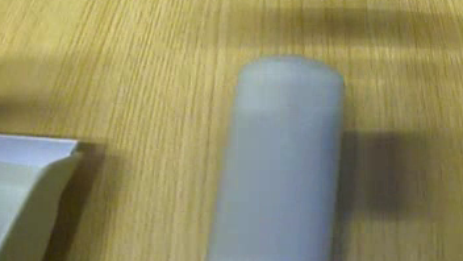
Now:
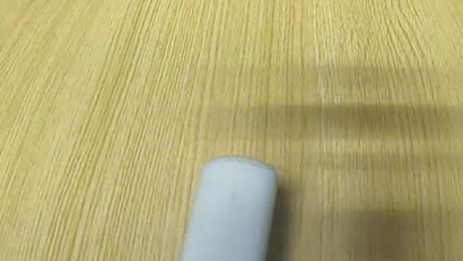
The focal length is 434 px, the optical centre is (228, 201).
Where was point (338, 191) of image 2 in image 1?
[398, 103]
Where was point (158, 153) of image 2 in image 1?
[170, 61]
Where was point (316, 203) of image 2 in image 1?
[373, 116]
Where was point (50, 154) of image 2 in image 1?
[36, 72]
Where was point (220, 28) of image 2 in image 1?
out of view
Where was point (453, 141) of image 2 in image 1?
out of view
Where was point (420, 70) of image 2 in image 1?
out of view
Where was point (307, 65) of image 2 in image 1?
out of view
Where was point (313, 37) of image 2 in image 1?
out of view
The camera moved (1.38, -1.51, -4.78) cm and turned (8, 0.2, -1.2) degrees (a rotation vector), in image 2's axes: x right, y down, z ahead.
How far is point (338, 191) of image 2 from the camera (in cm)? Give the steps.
In image 1: (398, 103)
Lens distortion: too large to triangulate
Depth ~ 22.1 cm
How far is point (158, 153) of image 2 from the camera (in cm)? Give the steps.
In image 1: (170, 61)
Lens distortion: too large to triangulate
Depth ~ 24.3 cm
